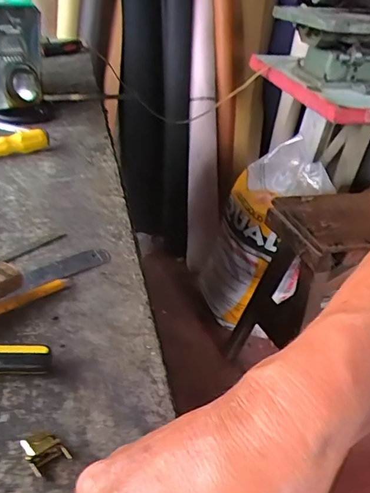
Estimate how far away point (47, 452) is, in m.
0.292
